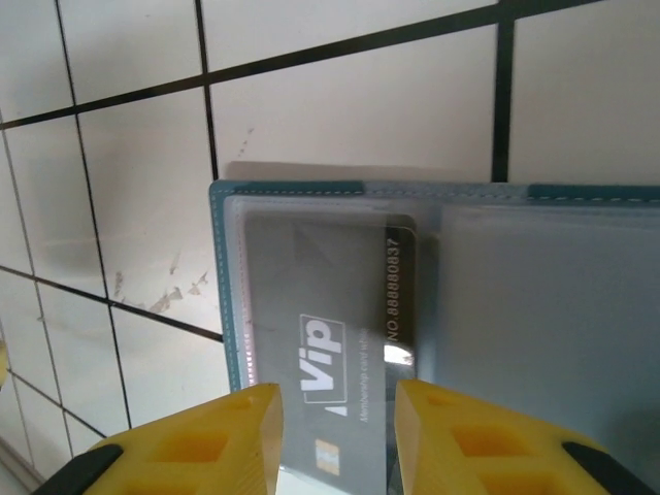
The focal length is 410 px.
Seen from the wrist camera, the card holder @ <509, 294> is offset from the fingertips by 3.6 centimeters right.
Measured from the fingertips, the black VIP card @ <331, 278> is 3.3 centimeters away.
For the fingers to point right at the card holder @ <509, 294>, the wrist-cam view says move up.
